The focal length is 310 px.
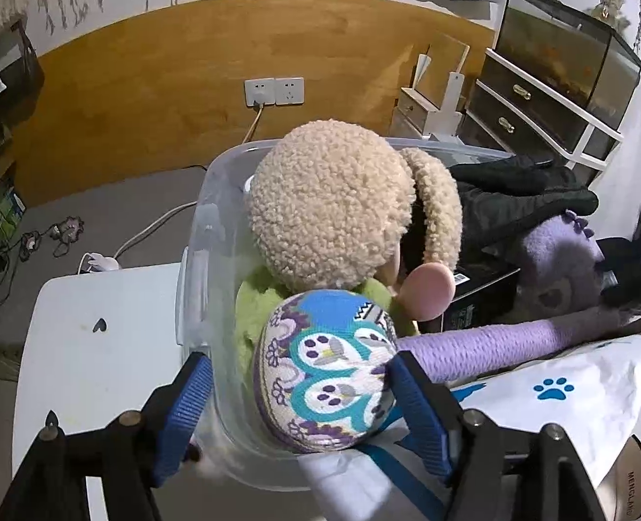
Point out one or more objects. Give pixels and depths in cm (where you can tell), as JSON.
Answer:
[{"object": "white bag", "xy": [561, 399]}, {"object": "ribbed tube", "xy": [487, 342]}, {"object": "ball", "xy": [329, 375], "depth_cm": 10.3}, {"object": "plush", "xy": [329, 205], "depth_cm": 15.4}]

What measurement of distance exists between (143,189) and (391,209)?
931mm

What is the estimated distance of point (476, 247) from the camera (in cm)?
23.9

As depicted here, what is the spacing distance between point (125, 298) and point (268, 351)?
37.4 cm

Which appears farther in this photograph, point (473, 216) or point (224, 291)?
point (473, 216)

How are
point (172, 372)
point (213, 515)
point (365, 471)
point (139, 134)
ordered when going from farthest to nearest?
1. point (139, 134)
2. point (172, 372)
3. point (213, 515)
4. point (365, 471)

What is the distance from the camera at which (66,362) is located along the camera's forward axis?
0.303 meters

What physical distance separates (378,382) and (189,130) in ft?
3.097

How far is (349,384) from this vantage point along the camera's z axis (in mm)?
101

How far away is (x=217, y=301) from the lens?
0.572 ft

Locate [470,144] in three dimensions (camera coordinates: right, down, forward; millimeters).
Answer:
(401, -310, 693)

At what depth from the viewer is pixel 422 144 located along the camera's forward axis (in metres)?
0.286

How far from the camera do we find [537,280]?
0.217 m

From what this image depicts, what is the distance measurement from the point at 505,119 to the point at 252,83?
669mm

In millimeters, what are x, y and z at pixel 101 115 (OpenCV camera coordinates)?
(-654, -462, 674)

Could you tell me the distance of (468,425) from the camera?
66 millimetres

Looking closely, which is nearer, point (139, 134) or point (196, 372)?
point (196, 372)

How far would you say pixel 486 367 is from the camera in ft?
0.467
